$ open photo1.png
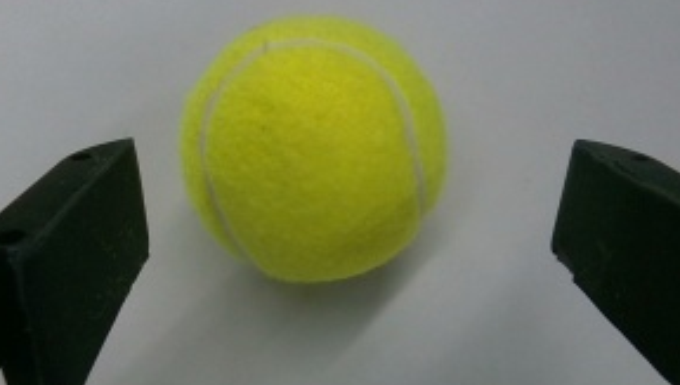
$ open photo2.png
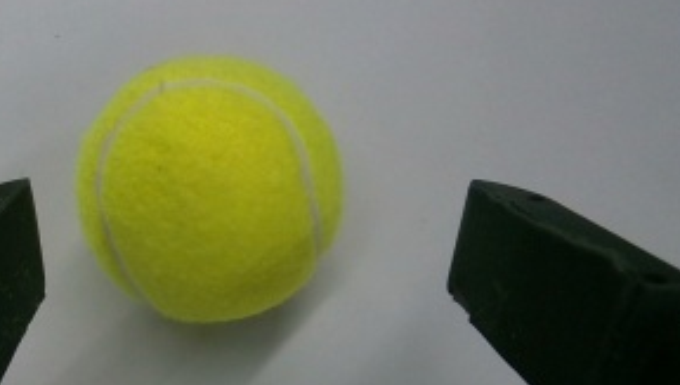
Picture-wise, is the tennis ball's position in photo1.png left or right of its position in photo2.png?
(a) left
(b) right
b

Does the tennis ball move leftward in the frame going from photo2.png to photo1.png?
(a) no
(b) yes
a

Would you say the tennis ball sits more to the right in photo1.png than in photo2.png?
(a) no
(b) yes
b

